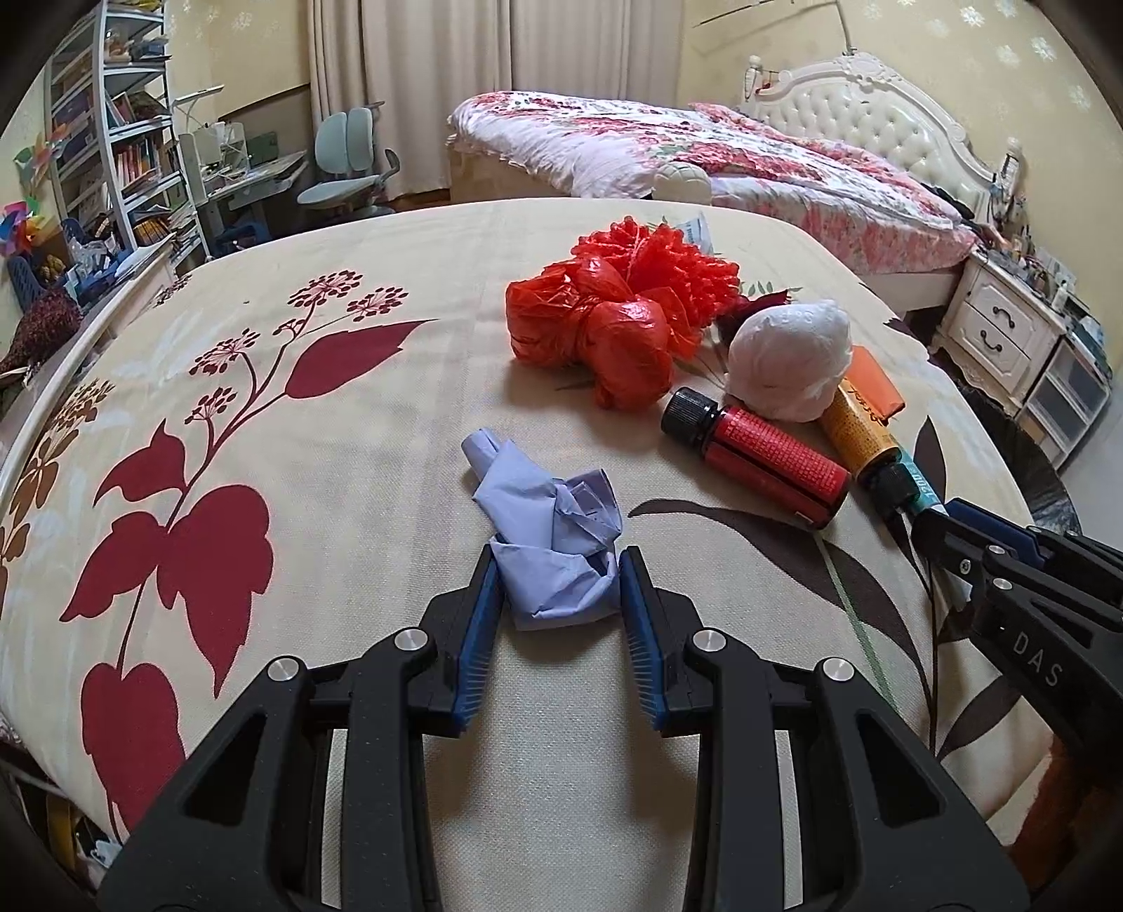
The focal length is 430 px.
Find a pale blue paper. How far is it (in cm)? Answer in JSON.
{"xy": [555, 530], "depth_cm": 11.5}
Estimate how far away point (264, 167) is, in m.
1.48
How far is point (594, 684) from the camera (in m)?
0.10
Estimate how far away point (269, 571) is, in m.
0.12
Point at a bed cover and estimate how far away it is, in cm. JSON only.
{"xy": [251, 485], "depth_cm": 14.4}
